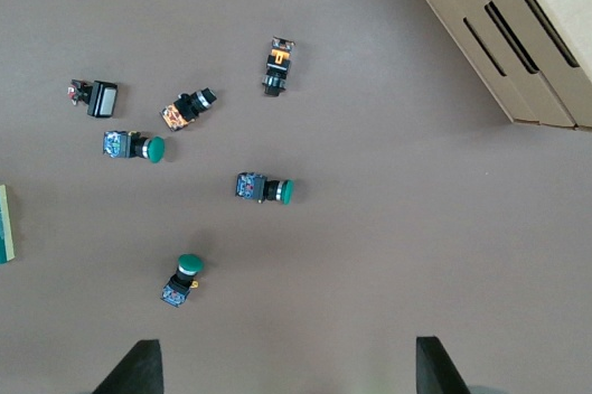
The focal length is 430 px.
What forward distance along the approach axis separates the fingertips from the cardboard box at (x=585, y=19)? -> It's 0.214 m.
